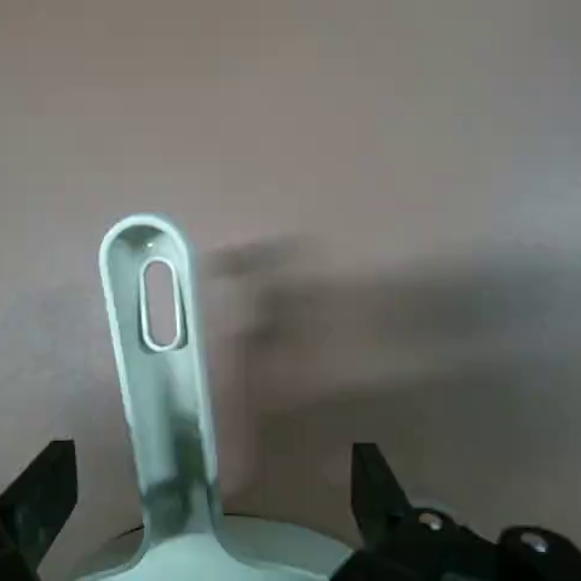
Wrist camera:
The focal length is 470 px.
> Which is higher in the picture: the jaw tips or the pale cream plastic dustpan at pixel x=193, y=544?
the jaw tips
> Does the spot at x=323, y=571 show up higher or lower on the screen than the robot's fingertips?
lower
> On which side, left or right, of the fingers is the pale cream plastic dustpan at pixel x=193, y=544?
left
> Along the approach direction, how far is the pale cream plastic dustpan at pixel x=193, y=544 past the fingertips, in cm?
1.3 centimeters
